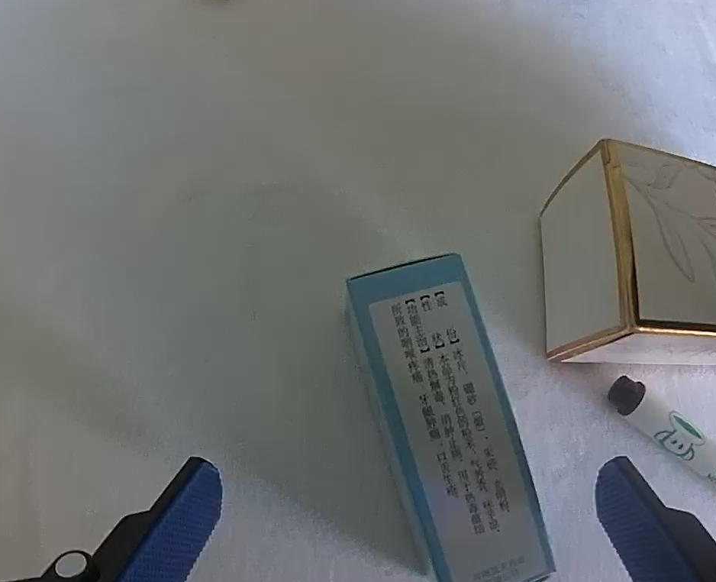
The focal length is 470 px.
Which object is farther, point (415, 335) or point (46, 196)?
point (46, 196)

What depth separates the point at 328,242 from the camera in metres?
0.14

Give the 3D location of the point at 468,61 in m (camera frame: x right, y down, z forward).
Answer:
(0.039, -0.089, 0.162)

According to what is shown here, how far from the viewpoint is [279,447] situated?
4.85 inches

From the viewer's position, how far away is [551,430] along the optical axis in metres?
0.12

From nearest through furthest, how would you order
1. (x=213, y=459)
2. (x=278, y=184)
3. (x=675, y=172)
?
(x=675, y=172) → (x=213, y=459) → (x=278, y=184)

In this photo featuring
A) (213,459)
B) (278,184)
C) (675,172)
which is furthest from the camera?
(278,184)

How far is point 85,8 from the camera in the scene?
17.7 centimetres

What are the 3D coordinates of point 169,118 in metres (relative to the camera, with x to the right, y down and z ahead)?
(-0.069, -0.063, 0.154)

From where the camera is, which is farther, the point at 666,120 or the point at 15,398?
the point at 666,120

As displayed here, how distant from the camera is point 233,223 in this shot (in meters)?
0.14

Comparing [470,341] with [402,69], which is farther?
[402,69]

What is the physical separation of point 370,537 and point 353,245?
0.08 meters

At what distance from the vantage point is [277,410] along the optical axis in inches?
4.97

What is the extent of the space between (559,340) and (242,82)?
138 millimetres

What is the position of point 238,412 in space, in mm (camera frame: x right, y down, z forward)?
(-34, 33, 126)

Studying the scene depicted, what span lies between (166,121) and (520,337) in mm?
141

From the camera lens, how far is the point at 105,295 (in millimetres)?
135

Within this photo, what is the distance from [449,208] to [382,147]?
3.0cm

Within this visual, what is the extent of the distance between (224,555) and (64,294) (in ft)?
0.32

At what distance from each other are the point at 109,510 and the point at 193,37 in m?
0.17

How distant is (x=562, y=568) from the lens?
0.367 ft

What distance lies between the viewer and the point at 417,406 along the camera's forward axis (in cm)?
9.8
